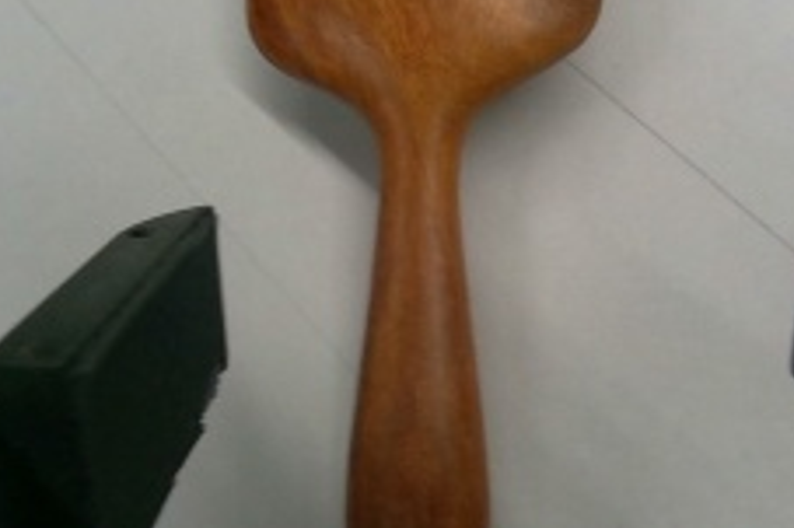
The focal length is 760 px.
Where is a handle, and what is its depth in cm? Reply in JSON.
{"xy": [417, 463], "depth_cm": 14.8}
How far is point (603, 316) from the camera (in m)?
0.176
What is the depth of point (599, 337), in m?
0.175
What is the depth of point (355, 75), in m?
0.163
